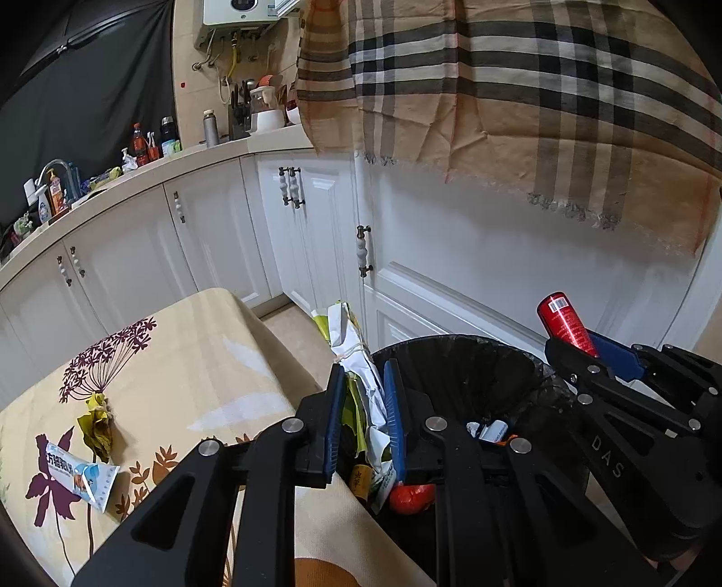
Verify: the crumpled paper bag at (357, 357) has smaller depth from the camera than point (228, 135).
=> yep
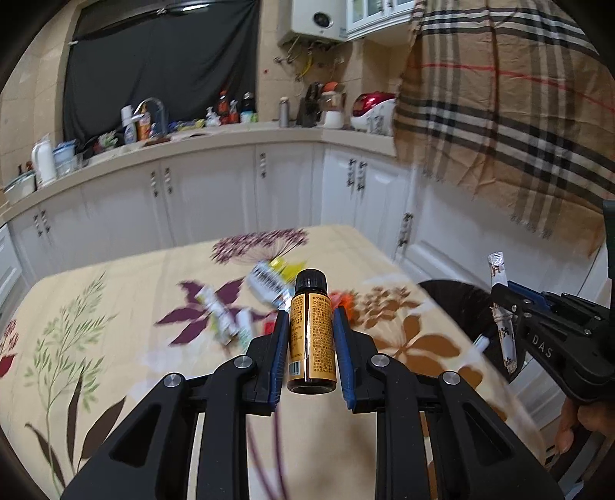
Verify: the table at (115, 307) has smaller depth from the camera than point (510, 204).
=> yep
